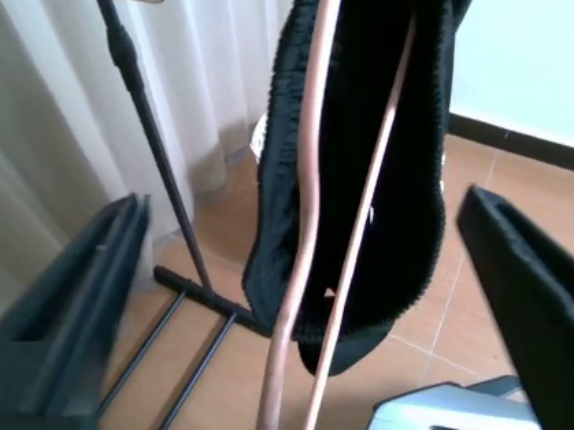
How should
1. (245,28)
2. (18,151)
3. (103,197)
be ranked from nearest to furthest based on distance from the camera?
(18,151) < (103,197) < (245,28)

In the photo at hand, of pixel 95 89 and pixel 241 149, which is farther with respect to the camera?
pixel 241 149

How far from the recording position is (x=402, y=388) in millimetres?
1091

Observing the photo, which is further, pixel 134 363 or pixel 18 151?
pixel 134 363

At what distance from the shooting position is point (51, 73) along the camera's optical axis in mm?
727

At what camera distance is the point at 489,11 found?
1214 millimetres

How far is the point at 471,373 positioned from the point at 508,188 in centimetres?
62.3

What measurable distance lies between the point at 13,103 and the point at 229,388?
0.786 meters

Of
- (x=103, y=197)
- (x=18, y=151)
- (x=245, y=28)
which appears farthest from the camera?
(x=245, y=28)

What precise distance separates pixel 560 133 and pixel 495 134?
186 mm

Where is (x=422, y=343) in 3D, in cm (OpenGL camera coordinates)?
(34.9, -33.1, -115.4)

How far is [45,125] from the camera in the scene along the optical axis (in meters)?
0.764

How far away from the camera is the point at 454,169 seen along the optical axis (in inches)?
58.78

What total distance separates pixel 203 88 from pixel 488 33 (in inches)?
31.59

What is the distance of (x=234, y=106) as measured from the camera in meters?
1.367

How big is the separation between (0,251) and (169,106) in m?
0.477

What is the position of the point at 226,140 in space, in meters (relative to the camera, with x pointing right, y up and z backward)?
(-0.191, 0.236, -1.405)

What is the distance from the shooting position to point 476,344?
3.754 feet

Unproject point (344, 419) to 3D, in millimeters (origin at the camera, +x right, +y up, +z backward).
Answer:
(136, -488, -1052)

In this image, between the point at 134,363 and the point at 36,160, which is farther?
the point at 134,363

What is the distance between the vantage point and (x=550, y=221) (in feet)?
4.369

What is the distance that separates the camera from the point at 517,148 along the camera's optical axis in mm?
1476

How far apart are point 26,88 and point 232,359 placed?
2.546ft
